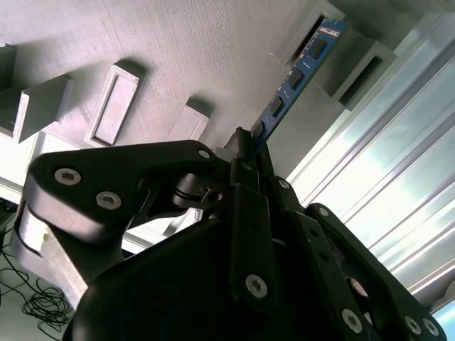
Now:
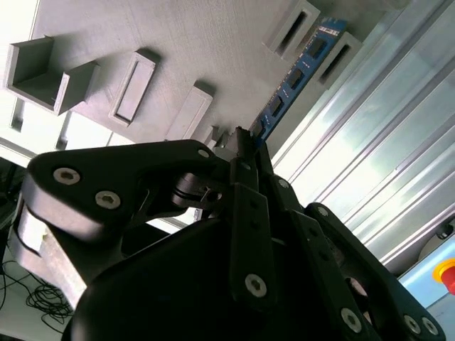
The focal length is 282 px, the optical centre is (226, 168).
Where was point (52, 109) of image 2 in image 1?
[11, 135]
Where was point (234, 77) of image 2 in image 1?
[235, 94]
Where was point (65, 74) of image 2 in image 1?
[23, 94]
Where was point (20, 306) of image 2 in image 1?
[17, 314]
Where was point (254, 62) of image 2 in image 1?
[259, 75]
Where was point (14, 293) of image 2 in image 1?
[10, 300]
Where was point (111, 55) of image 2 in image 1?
[86, 67]
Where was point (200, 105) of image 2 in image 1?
[195, 127]
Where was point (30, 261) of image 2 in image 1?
on the gripper
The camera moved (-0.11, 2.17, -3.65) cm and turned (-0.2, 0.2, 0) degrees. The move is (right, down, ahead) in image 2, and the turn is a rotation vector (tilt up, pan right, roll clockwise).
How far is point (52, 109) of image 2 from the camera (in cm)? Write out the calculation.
In image 1: (11, 135)
Lens distortion: small
Without the rotation = (11, 135) rotated by (0.2, -0.2, 0) degrees = (9, 134)
Parallax in x = 9 - 52 = -43 px
Pixels from centre = 9 - 226 = -217 px
Depth = (focal length · move right - pixels from centre · move ahead) / parallax = (282 · (-0.11) - (-217) · (-3.65)) / (-43) = (-31.02 - 792.05) / (-43) = -823.07 / (-43) = 19.1 cm
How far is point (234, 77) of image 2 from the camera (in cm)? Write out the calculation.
In image 1: (235, 94)
Lens distortion: small
Without the rotation = (235, 94) rotated by (0.2, -0.2, 0) degrees = (234, 93)
Parallax in y = 93 - 77 = 16 px
Pixels from centre = 93 - 168 = -75 px
Depth = (focal length · move down - pixels from centre · move ahead) / parallax = (282 · 2.17 - (-75) · (-3.65)) / 16 = (611.94 - 273.75) / 16 = 338.19 / 16 = 21.1 cm
